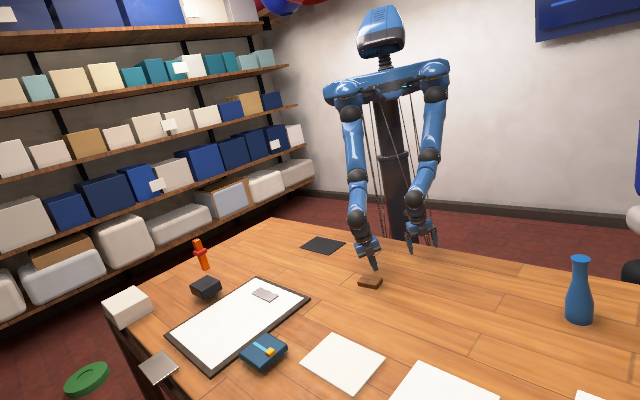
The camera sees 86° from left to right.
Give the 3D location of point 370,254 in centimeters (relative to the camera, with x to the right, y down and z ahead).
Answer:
(19.3, 20.8, 131.3)

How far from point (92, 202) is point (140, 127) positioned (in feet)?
2.645

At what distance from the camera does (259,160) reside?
4153 mm

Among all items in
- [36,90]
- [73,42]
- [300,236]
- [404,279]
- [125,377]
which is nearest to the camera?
[404,279]

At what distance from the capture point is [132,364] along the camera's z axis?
179.2 centimetres

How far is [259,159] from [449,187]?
7.300 feet

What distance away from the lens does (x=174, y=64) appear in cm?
335.4

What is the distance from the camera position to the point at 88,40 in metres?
3.103

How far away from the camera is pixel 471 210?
350.5cm

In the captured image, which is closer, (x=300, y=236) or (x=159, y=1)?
(x=300, y=236)

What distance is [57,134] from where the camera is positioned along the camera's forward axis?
3.271 metres

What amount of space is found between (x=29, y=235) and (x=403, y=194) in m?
2.885

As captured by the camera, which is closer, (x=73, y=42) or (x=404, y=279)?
(x=404, y=279)

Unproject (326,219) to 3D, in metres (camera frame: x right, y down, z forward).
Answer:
(0.080, 0.239, 4.205)

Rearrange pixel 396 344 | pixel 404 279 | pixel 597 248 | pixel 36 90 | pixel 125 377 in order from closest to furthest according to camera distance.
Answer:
pixel 396 344
pixel 404 279
pixel 125 377
pixel 597 248
pixel 36 90

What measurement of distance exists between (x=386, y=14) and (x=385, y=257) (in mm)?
1153

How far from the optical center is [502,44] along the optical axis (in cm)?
286.0

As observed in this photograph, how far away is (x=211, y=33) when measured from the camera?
12.913 feet

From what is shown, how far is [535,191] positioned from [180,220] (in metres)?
3.450

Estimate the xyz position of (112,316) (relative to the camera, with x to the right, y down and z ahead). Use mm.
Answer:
(-871, 489, 1441)

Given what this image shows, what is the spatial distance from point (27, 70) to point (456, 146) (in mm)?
4063

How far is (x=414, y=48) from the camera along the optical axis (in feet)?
11.071

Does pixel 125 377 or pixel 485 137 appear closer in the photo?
pixel 125 377
